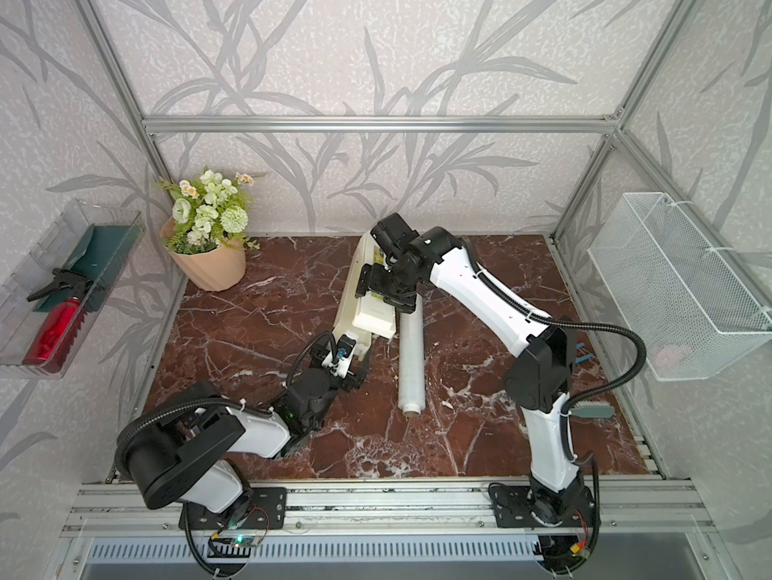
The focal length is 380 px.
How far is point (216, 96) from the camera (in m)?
0.931
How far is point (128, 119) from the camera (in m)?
0.925
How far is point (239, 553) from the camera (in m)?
0.733
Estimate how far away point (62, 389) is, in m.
0.737
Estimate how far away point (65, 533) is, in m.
0.729
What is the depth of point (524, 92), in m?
0.929
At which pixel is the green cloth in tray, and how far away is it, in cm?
(103, 247), 77.1 cm
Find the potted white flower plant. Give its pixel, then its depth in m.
(204, 229), 0.881 m
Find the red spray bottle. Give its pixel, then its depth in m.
(61, 331), 0.587 m
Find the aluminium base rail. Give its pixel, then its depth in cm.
(104, 509), 76.3 cm
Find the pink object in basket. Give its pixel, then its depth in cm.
(665, 359), 73.1 cm
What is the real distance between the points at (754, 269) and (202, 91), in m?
1.170
